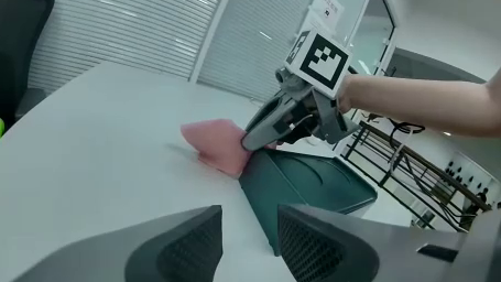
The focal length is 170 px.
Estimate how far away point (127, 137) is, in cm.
26.2
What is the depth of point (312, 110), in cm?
22.5
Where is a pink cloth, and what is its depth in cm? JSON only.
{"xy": [218, 142], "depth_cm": 26.2}
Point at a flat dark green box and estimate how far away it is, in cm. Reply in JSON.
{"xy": [318, 180], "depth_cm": 25.3}
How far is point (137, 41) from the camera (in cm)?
64.3
